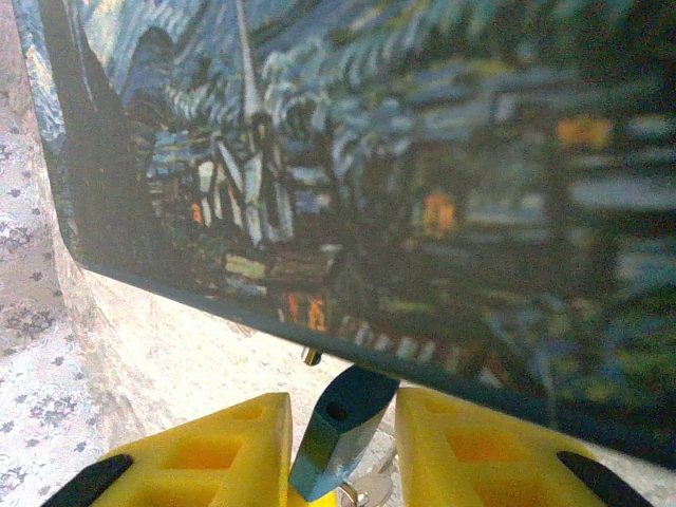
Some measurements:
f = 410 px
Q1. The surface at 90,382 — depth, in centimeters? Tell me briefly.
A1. In this image, the depth of the surface at 90,382 is roughly 47.0 centimeters.

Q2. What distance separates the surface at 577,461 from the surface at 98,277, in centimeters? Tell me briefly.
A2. Straight-line distance, the surface at 577,461 to the surface at 98,277: 39.9 centimeters.

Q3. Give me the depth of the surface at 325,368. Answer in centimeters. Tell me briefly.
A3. From where the picture was taken, the surface at 325,368 is about 16.2 centimeters away.

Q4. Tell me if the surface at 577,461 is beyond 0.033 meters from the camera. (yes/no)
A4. yes

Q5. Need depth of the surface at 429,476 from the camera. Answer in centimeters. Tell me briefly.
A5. The surface at 429,476 lies at roughly 6.2 centimeters from the camera.

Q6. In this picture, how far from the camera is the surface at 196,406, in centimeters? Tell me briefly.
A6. The distance between the lens and the surface at 196,406 is 26.2 centimeters.

